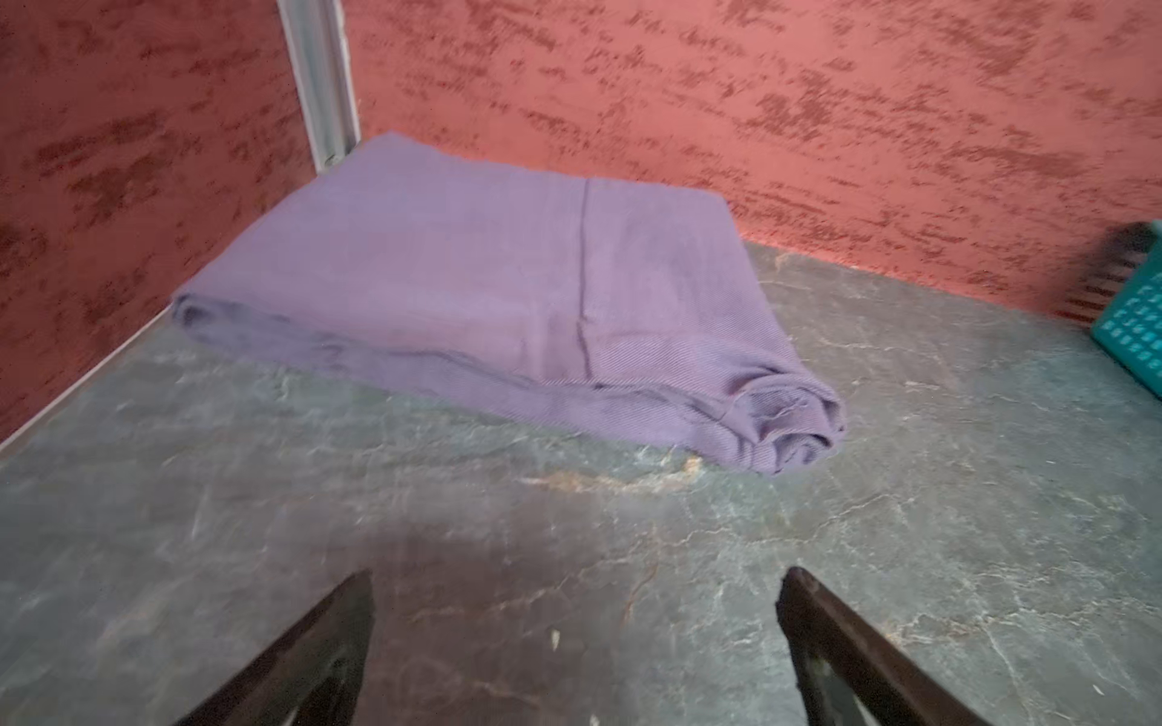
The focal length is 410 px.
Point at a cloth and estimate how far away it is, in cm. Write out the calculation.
Pixel: (551, 298)
Endpoints: (251, 226), (791, 345)
Span in pixels = √((791 - 251)² + (345 - 226)²) = 553 px
True span ≈ 33.2 cm
Distance = focal length · true span / span in pixels = 410 · 33.2 / 553 = 24.6 cm
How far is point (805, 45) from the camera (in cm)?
34.3
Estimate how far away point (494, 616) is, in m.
0.164
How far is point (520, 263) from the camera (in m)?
0.287
